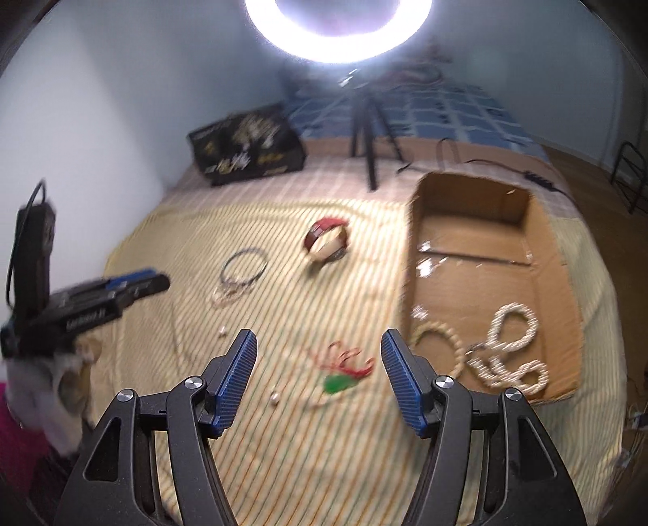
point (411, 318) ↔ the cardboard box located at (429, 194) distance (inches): 7
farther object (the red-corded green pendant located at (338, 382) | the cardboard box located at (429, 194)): cardboard box
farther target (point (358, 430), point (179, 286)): point (179, 286)
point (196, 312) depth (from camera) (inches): 12
